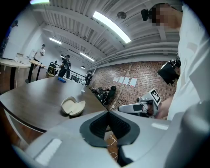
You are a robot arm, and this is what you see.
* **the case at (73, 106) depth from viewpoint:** 28.5 cm.
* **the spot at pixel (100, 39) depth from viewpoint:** 196.6 cm.
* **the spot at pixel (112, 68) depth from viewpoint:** 280.2 cm.
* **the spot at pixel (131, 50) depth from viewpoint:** 169.6 cm.
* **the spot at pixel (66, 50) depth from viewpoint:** 386.9 cm.
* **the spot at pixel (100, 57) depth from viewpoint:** 309.1 cm.
